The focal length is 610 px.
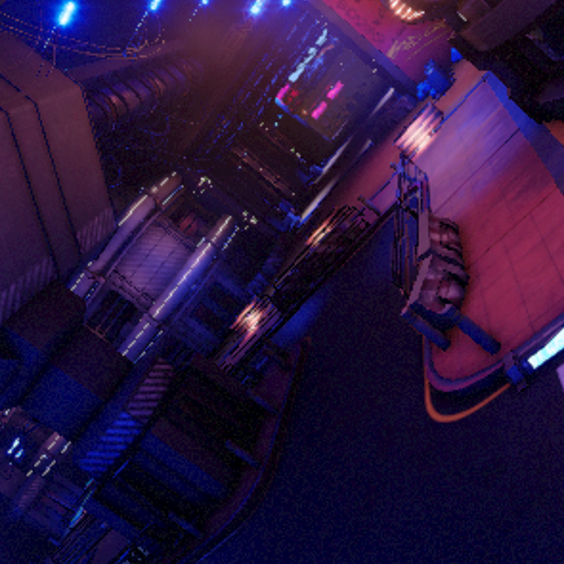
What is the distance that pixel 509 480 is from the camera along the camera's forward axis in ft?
25.3

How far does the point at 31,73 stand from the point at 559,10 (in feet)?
48.0

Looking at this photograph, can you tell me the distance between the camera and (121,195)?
36.7 metres

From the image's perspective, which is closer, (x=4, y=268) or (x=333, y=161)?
(x=4, y=268)

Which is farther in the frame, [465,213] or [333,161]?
[333,161]

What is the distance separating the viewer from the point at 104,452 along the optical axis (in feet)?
56.5

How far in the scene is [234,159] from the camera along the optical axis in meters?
49.1

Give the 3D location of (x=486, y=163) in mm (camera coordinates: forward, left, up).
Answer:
(16645, -5476, 3168)

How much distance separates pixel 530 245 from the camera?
1117 centimetres

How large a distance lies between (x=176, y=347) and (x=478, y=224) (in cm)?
2680

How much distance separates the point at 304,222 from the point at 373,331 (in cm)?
2669

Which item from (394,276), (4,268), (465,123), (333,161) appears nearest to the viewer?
(394,276)

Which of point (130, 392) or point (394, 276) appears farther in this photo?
point (130, 392)

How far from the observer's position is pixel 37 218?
17.5 m

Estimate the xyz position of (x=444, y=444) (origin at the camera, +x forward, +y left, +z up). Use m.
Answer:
(9.51, -2.52, -2.54)

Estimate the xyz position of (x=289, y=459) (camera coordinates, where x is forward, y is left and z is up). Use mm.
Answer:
(14709, -170, -4320)

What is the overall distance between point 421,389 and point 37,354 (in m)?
10.2

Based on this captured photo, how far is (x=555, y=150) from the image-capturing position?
13.2 meters

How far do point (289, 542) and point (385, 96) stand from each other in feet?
156

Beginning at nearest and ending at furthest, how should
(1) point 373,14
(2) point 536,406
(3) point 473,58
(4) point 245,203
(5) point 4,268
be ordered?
(2) point 536,406
(3) point 473,58
(5) point 4,268
(1) point 373,14
(4) point 245,203

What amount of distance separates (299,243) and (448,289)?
25.6 meters

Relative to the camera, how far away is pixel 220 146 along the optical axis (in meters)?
44.5

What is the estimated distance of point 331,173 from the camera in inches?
1921
